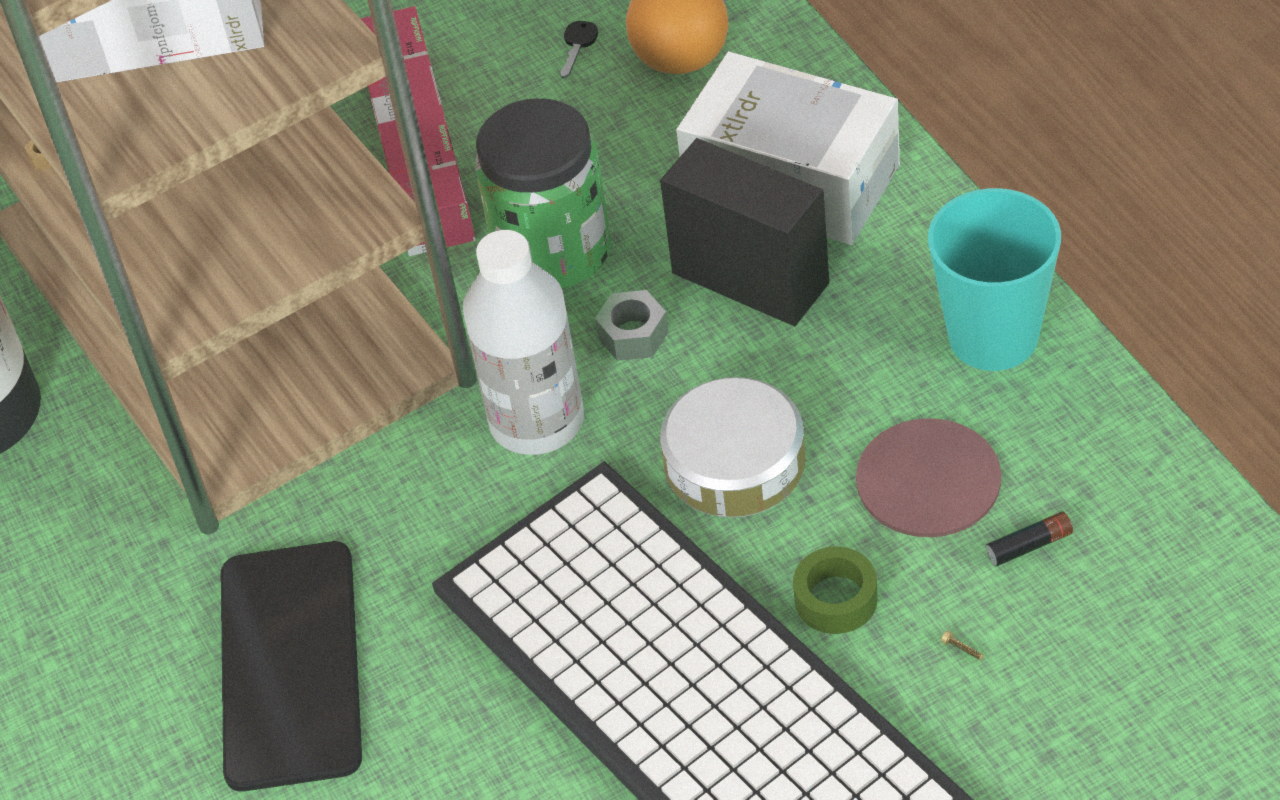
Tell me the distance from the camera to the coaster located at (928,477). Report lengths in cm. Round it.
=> about 158 cm
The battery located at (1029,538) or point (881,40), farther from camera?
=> point (881,40)
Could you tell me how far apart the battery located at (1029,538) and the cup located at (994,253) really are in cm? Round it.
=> about 20 cm
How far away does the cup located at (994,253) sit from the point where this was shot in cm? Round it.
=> about 164 cm
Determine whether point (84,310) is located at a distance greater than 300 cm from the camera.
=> no
